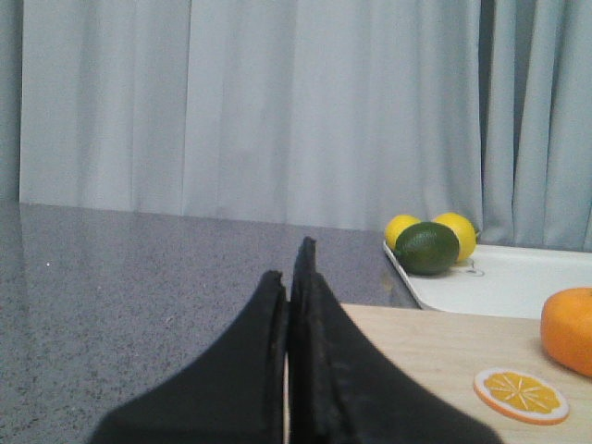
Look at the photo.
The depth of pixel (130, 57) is 73.8 cm.
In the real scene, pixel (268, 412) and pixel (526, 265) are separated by 68.3 cm, point to point.
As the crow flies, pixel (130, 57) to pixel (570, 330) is 69.9 cm.
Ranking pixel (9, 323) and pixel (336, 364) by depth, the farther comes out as pixel (9, 323).
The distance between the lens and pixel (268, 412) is 6.2 cm.
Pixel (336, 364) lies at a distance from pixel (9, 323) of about 40.0 cm.
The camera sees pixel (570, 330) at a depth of 33.3 cm.
